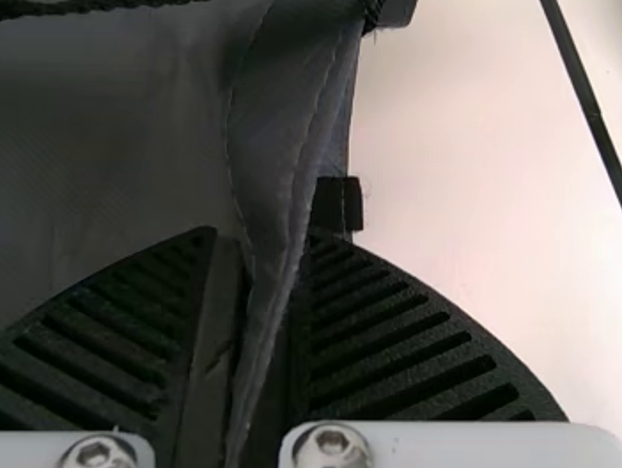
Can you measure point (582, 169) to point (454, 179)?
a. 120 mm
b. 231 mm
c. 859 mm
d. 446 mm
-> a.
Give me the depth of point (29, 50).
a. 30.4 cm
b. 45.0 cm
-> a.
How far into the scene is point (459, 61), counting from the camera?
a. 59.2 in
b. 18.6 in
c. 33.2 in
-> b.
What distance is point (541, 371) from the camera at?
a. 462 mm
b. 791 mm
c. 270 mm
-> a.
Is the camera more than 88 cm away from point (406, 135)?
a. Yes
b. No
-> b.
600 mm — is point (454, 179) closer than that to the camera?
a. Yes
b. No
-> a.
